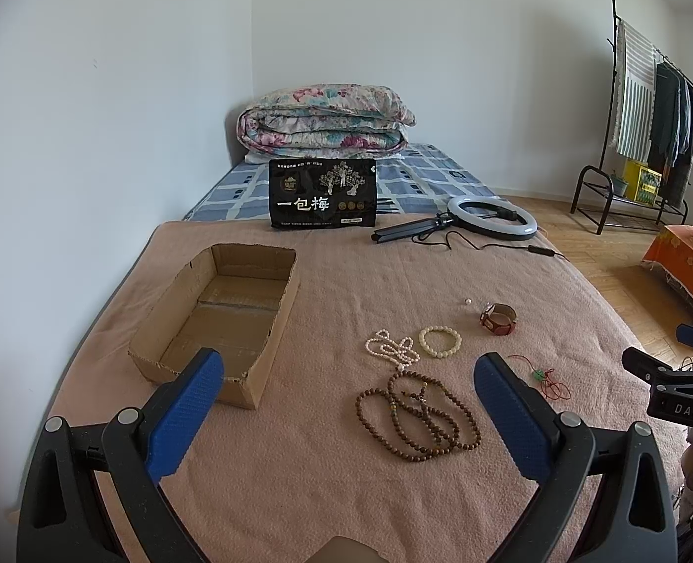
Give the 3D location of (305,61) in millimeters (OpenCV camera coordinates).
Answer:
(-222, -1184, 1331)

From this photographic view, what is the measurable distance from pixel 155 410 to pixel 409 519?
0.265m

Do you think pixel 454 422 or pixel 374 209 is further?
pixel 374 209

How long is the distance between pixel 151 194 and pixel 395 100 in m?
0.974

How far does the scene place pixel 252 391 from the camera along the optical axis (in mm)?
298

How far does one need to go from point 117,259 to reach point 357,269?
0.489m

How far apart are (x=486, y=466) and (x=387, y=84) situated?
175.1 cm

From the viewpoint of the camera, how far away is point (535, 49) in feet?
4.047

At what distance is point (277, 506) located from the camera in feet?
0.752

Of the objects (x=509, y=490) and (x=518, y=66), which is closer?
(x=509, y=490)

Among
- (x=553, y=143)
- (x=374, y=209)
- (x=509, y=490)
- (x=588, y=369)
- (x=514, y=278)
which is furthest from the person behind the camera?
(x=553, y=143)

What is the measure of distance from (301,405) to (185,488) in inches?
6.61

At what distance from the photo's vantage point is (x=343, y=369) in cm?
37.2

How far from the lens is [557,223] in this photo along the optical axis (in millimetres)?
1533

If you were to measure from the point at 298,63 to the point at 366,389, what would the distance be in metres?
1.660

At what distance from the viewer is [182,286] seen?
0.422 metres

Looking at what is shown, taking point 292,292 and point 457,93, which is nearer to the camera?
point 292,292

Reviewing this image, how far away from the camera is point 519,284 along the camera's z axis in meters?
0.509

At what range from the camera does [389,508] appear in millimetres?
231

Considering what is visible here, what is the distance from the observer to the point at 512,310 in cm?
43.1

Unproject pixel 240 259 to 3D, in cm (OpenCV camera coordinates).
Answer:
(-18.3, -3.6, 50.4)

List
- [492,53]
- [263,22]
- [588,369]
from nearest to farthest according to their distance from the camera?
1. [588,369]
2. [263,22]
3. [492,53]

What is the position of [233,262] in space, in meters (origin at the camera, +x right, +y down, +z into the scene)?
(-0.196, -0.032, 0.507)
